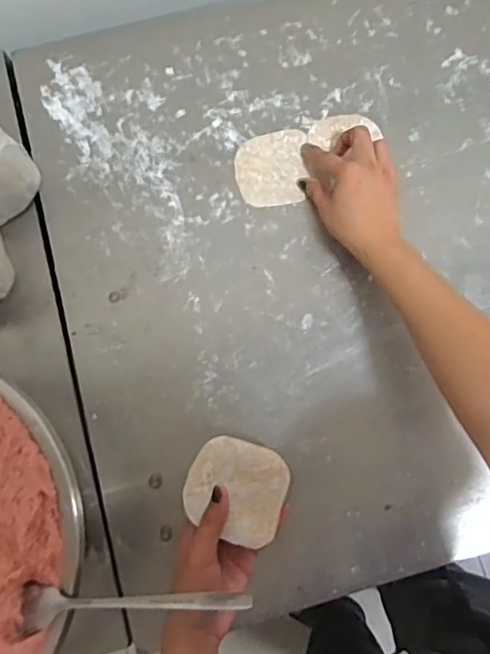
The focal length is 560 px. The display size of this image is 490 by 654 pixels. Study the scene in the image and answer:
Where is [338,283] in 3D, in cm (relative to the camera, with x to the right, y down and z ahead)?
(9.5, -4.4, 54.7)

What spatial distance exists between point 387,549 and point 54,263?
1.352ft

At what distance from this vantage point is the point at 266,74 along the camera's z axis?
1.942ft

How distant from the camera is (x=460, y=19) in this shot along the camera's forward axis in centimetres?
58.9

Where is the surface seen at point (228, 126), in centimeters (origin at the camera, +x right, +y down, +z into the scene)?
(-1.3, -20.9, 58.3)

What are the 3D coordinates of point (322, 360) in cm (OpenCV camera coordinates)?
(7.7, 3.1, 53.5)

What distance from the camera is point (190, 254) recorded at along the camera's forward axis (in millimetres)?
564

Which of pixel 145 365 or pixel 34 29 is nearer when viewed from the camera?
pixel 145 365

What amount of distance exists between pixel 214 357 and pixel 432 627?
1.169 feet

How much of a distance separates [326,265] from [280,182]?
0.10m

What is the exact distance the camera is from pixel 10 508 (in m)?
0.39

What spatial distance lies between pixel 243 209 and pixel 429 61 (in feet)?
0.85

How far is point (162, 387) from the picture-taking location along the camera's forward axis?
0.54 m

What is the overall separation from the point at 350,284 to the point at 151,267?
0.644ft

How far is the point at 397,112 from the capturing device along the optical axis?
0.57 m

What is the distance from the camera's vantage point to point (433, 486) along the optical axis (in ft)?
1.67

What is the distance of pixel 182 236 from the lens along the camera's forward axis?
56.8 cm

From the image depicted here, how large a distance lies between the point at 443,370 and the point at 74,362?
33.7 centimetres

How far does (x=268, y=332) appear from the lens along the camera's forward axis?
544 mm
